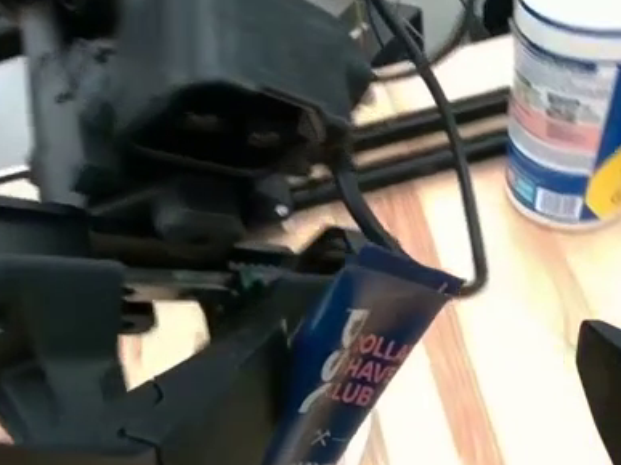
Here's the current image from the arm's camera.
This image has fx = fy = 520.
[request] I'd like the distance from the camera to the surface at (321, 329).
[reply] 0.102 metres
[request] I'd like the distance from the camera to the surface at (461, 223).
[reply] 0.431 metres
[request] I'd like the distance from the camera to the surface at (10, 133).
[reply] 2.198 metres
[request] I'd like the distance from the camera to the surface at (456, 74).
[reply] 0.544 metres
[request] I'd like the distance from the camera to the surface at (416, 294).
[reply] 0.106 metres
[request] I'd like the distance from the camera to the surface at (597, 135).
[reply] 0.317 metres
